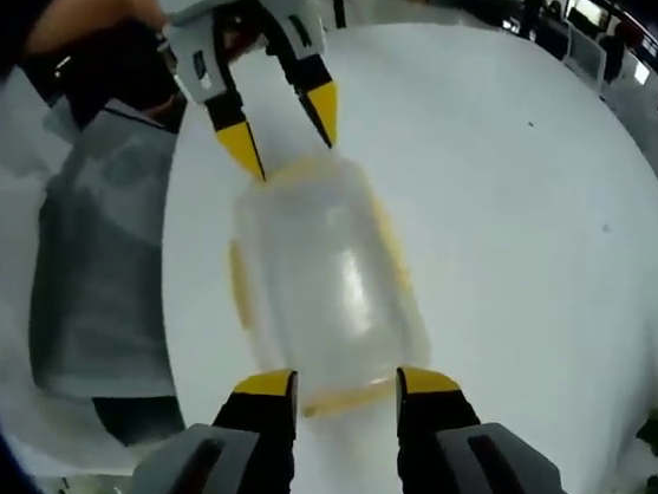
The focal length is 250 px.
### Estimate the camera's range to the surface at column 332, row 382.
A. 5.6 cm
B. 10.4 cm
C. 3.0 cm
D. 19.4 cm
D.

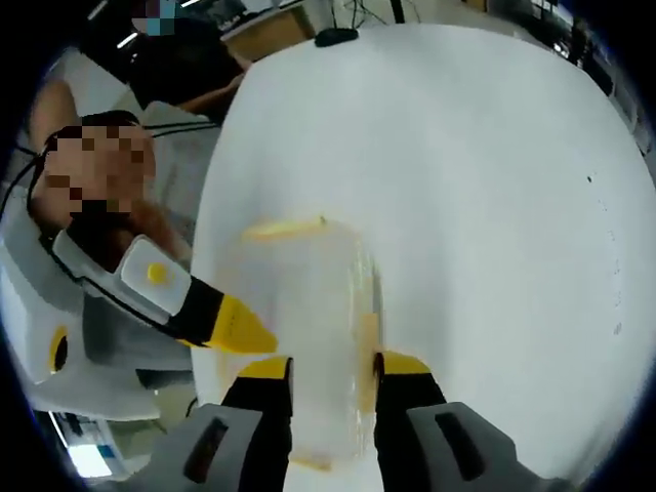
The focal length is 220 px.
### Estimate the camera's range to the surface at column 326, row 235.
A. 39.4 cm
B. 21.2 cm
B.

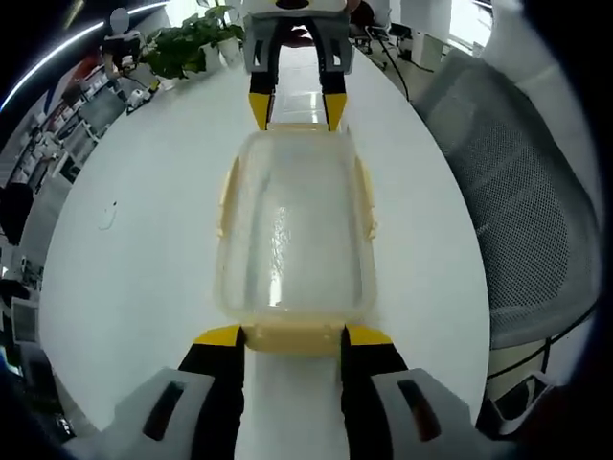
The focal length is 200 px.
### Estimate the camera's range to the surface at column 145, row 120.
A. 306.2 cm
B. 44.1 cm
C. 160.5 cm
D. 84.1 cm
B.

